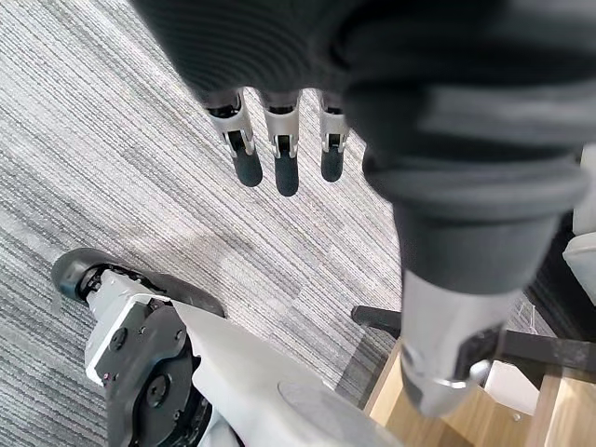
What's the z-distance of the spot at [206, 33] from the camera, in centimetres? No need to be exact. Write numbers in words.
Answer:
five centimetres
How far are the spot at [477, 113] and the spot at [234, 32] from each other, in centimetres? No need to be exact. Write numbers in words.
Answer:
four centimetres
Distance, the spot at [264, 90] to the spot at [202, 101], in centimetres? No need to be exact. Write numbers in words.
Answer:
three centimetres
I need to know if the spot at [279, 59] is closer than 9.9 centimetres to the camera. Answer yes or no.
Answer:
yes
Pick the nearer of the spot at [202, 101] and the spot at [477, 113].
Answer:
the spot at [477, 113]
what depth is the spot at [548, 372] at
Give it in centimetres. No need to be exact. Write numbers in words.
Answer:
twenty centimetres
